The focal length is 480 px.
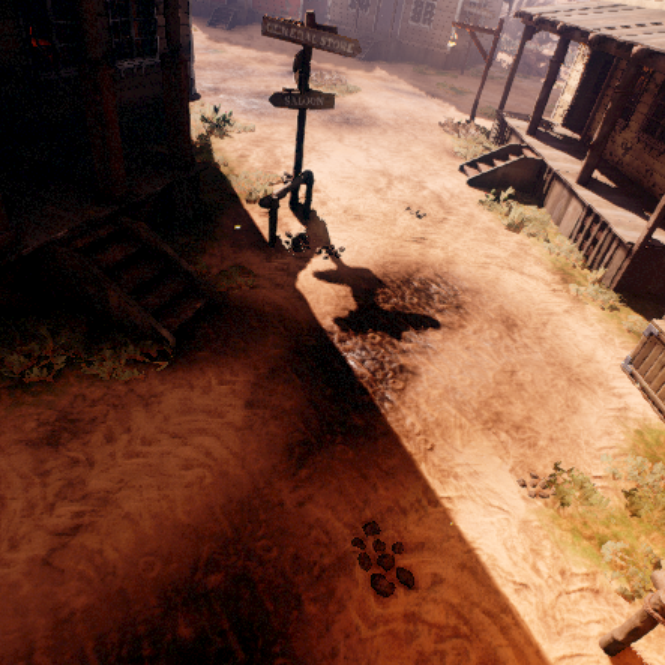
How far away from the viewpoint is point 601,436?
6.04 meters

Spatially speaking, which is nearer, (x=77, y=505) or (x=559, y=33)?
(x=77, y=505)

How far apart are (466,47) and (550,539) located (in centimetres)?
3205

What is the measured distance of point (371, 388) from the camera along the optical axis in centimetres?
615

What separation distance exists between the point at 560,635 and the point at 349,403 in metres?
3.11

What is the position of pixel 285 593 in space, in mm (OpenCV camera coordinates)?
(-395, 2215, 3924)

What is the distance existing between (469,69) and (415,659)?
3301 centimetres

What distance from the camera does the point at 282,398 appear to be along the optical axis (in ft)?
18.9

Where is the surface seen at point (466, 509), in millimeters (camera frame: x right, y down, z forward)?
(1378, 1841, 4856)

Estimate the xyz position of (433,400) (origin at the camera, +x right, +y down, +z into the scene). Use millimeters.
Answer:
(1289, 885, 6130)

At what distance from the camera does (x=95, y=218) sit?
6.64 m

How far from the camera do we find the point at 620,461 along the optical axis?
5.72 m

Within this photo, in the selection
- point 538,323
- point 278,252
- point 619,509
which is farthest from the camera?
point 278,252

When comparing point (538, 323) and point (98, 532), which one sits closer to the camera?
point (98, 532)

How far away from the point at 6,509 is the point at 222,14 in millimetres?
33202

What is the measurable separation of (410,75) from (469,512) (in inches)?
1020

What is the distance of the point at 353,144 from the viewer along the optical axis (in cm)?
1466

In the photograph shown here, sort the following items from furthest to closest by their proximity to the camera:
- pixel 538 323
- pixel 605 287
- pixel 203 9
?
pixel 203 9
pixel 605 287
pixel 538 323

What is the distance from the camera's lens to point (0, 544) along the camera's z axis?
392cm

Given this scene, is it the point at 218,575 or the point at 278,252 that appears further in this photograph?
the point at 278,252

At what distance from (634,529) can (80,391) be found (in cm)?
621

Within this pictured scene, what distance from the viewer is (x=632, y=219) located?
9.68 metres

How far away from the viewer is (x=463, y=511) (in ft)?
15.9
